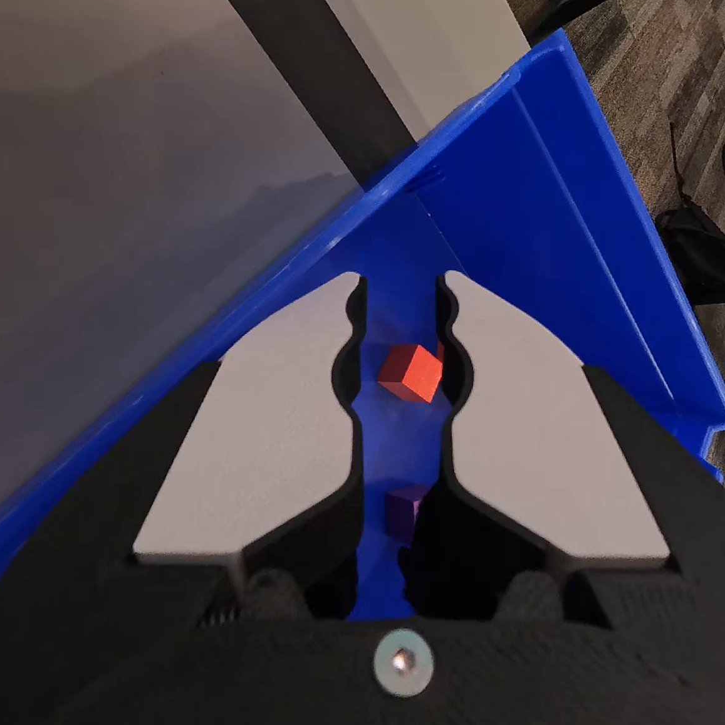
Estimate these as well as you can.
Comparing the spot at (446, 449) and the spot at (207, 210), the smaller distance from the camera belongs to the spot at (446, 449).
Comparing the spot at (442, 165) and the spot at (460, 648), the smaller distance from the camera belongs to the spot at (460, 648).
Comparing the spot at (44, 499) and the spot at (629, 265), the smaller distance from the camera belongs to the spot at (44, 499).
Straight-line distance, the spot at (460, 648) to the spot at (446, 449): 3.0 cm.
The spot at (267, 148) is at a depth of 21.4 cm.
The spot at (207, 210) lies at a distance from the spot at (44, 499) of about 13.3 cm.
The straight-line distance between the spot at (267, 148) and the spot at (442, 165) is 8.1 cm.
